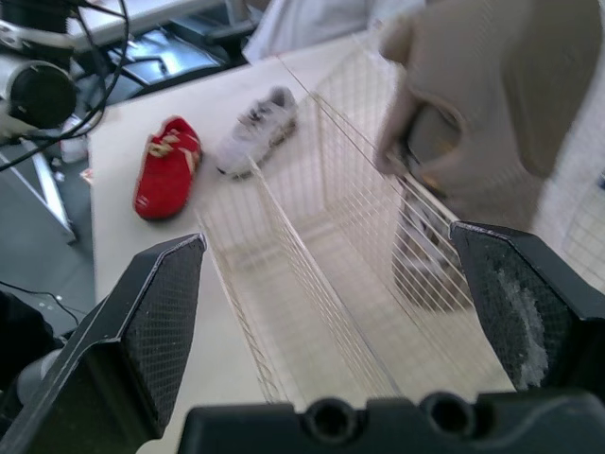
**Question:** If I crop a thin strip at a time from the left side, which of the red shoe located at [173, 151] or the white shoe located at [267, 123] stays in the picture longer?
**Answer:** the white shoe

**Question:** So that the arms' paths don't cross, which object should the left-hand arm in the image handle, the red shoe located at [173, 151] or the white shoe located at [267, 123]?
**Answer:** the red shoe

